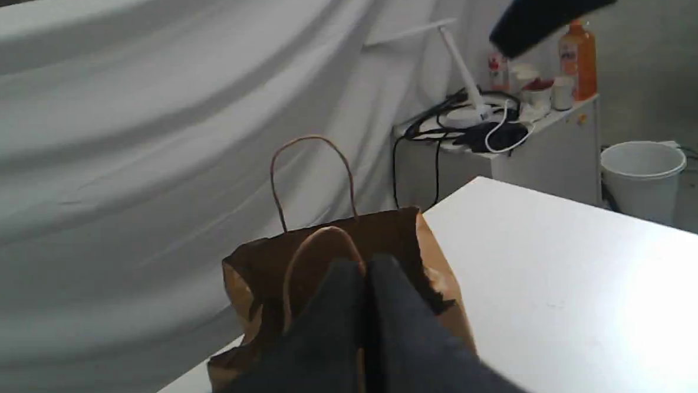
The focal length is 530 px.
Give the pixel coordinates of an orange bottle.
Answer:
(578, 61)

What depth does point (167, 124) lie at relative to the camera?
114.8cm

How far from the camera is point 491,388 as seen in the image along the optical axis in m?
0.069

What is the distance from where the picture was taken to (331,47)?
1.419 metres

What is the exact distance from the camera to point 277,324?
453mm

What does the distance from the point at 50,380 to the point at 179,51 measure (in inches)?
29.66

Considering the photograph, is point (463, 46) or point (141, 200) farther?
point (463, 46)

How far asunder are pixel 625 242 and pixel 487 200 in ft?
0.846

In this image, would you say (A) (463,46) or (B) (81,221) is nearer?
(B) (81,221)

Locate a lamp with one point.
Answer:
[462,75]

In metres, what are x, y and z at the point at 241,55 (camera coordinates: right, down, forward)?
(-0.250, -0.329, 1.225)

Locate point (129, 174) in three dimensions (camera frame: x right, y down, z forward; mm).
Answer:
(-462, -46, 1129)

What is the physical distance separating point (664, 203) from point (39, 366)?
2026 mm

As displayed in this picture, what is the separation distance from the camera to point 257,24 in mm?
1249

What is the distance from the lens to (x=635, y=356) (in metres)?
0.643

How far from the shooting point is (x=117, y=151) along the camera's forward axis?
109.9cm

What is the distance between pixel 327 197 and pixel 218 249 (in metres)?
0.410

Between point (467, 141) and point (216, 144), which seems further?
point (467, 141)

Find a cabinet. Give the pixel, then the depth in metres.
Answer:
(547, 152), 1.737 metres

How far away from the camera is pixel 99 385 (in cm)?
124.2

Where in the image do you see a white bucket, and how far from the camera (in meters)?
(642, 176), 1.923 meters
